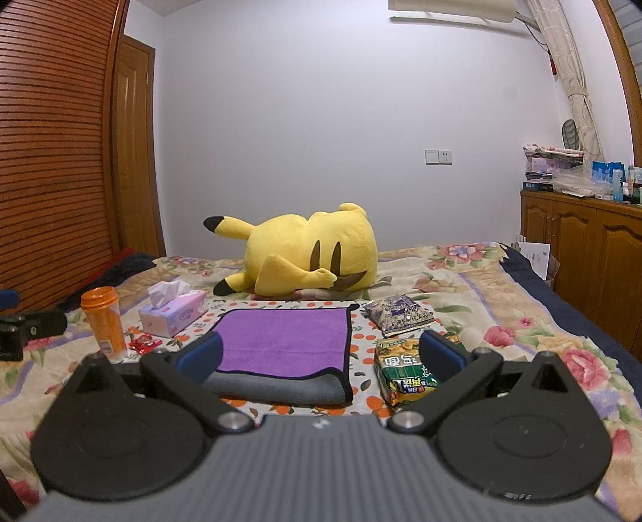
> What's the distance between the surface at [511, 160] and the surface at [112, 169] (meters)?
roughly 2.20 meters
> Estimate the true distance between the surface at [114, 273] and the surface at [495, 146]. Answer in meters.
It comes to 2.14 meters.
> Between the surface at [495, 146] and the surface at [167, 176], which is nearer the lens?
The closer one is the surface at [495, 146].
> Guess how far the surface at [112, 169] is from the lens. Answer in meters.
I'd say 0.93 meters.
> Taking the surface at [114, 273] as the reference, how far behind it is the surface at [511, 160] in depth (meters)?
Roughly 0.69 meters.
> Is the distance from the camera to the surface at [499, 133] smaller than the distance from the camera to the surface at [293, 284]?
no
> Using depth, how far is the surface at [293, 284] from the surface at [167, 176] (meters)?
About 1.75 meters.
